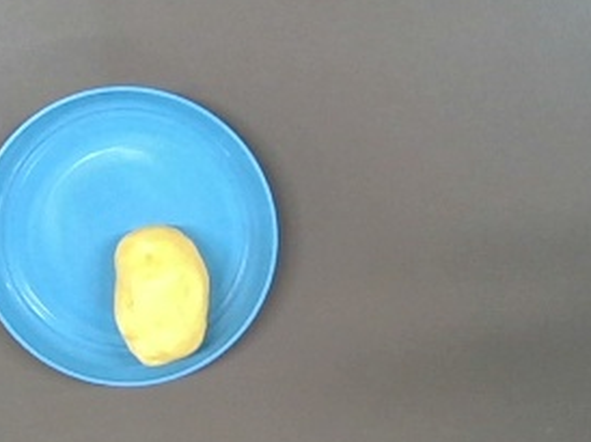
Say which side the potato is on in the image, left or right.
left
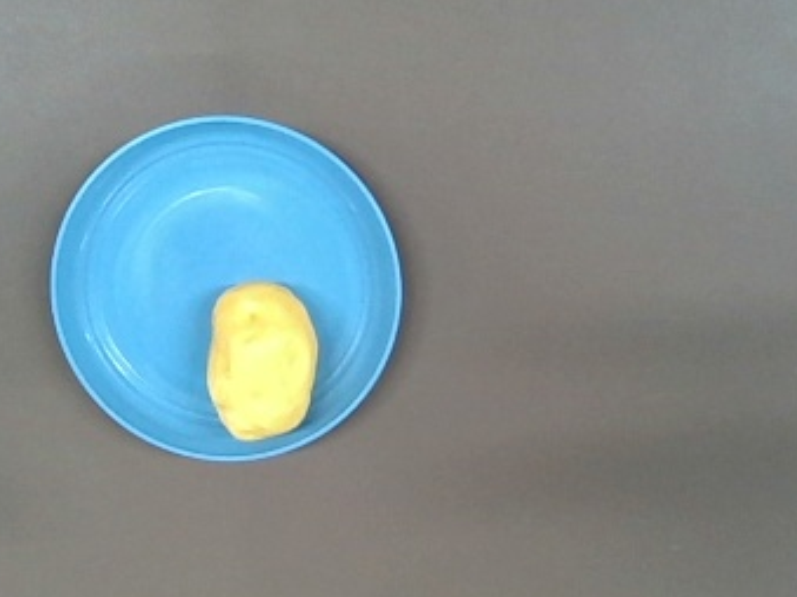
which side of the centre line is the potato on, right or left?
left
